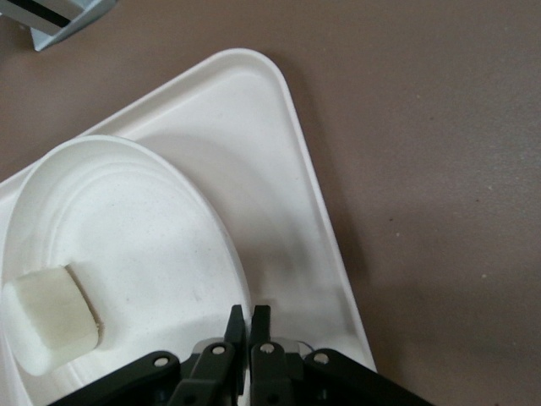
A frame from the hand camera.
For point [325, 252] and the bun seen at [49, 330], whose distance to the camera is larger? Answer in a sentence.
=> The farther one is the bun seen at [49, 330].
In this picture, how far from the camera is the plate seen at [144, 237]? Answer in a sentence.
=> I'd say 0.194 meters.
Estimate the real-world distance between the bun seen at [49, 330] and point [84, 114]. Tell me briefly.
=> About 0.143 meters.
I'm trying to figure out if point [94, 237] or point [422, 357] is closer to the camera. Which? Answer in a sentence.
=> Point [422, 357] is nearer the lens.
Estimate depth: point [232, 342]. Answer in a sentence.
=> The depth is 0.126 meters.
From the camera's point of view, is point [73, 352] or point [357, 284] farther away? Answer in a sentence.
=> I'd go with point [73, 352].
